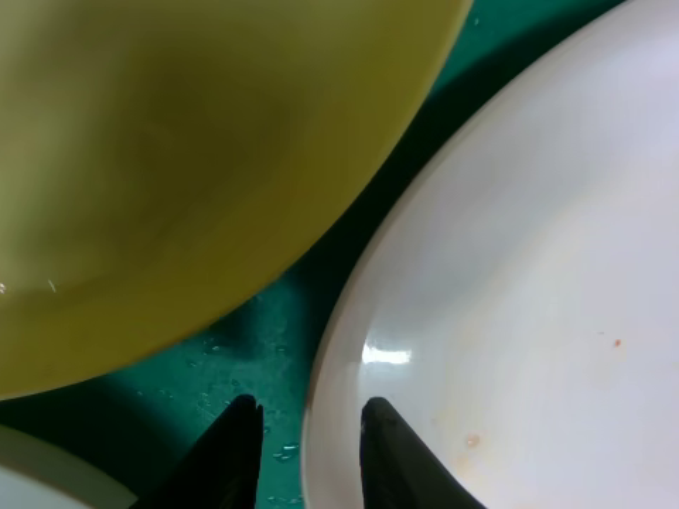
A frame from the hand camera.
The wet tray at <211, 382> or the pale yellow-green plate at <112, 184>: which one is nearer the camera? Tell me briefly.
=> Going with the pale yellow-green plate.
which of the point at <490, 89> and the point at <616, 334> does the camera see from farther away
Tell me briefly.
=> The point at <616, 334> is farther.
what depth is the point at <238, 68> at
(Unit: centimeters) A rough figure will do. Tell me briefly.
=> Maybe 8 cm.
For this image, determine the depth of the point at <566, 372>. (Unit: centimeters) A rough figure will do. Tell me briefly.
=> Close to 11 cm.
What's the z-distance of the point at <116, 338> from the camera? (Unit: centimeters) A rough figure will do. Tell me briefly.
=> The camera is 8 cm from the point at <116, 338>.
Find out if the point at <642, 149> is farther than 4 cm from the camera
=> yep
